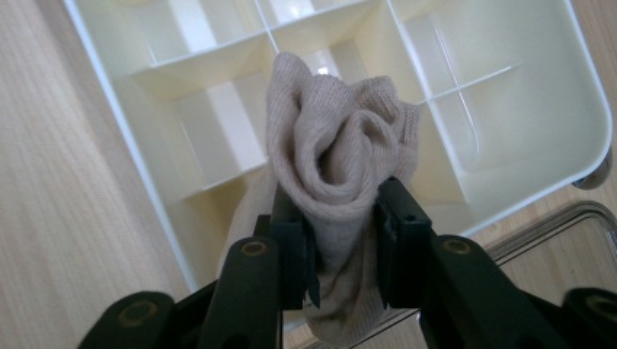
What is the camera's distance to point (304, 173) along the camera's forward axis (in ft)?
0.252

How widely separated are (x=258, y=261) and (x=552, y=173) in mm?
163

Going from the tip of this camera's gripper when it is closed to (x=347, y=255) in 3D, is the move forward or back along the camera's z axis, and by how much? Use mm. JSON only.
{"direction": "back", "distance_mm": 25}

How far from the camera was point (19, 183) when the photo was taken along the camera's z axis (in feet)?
0.548

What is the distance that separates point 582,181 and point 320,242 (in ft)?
0.854

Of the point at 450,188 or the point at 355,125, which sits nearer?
the point at 355,125

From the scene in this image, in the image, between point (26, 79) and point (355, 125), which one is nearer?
point (355, 125)

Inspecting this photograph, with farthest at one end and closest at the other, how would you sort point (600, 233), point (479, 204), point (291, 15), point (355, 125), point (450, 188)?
1. point (600, 233)
2. point (291, 15)
3. point (450, 188)
4. point (479, 204)
5. point (355, 125)

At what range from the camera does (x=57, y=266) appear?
0.169 meters

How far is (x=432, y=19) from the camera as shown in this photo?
22.0 centimetres

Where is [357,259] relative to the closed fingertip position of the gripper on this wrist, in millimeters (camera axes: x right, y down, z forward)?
(5, 17, -24)

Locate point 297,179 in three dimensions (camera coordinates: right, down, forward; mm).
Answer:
(-3, 1, 79)

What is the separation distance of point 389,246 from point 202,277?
0.081 meters

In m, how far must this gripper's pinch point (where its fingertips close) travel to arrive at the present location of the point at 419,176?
0.106

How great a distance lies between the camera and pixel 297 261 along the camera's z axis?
7.5cm

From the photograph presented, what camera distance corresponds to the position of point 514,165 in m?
0.197

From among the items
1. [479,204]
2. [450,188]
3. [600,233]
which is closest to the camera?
[479,204]

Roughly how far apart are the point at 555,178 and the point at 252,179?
0.158m

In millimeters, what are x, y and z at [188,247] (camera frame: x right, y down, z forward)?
(-46, 28, 121)

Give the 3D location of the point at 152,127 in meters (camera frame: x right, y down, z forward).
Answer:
(-0.068, -0.020, 0.137)

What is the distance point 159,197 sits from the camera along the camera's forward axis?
111 mm

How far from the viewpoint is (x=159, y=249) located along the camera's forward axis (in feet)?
0.588

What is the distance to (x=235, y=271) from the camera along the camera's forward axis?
6.2 cm

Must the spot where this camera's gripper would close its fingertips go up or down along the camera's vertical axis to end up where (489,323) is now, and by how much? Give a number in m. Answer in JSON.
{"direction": "down", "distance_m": 0.016}

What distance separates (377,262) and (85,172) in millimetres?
169

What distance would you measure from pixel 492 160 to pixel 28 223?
0.281 m

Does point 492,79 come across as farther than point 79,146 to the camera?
Yes
